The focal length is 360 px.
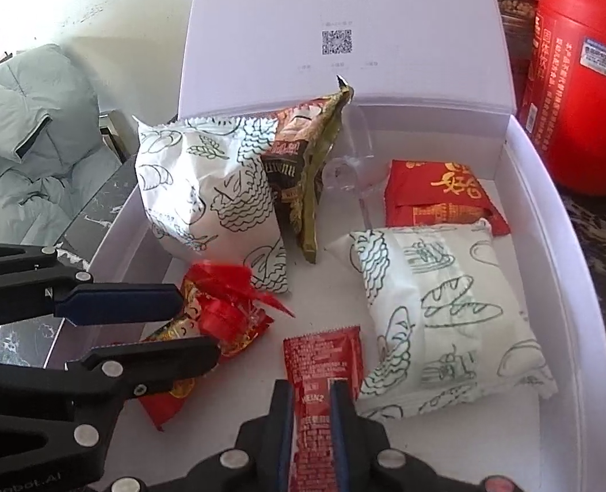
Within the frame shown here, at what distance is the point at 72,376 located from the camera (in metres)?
0.08

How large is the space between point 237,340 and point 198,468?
0.09 meters

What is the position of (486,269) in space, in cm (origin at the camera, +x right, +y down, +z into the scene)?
(7.1, 0.7, 12.3)

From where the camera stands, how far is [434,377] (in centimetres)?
10.9

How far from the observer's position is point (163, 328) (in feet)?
0.51

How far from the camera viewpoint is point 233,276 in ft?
0.52

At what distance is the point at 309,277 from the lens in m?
0.19

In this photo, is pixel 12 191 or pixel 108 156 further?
pixel 108 156

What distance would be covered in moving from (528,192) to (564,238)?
4.8cm

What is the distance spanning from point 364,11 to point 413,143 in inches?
3.86

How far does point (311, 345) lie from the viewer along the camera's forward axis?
0.512 ft

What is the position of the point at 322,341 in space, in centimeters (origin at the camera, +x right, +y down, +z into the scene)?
(0.9, 4.3, 15.6)

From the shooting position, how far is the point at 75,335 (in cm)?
13.7

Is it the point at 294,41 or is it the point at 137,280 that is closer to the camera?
the point at 137,280

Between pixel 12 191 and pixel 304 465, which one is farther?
pixel 12 191

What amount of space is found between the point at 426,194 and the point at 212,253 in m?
0.12

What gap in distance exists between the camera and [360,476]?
0.07 meters

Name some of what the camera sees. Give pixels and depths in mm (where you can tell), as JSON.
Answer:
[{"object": "open gift box", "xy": [594, 303], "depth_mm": 96}, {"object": "red canister", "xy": [594, 96]}, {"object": "ketchup sachet", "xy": [321, 395]}]
